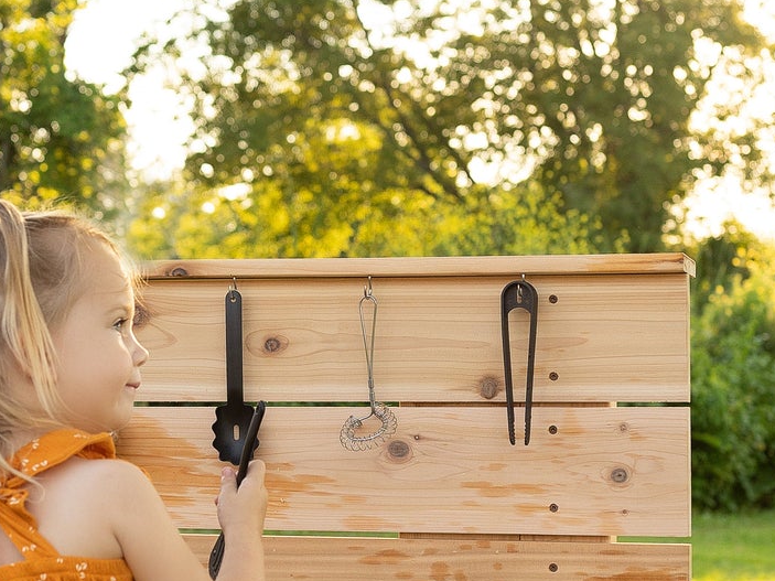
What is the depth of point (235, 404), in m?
3.150
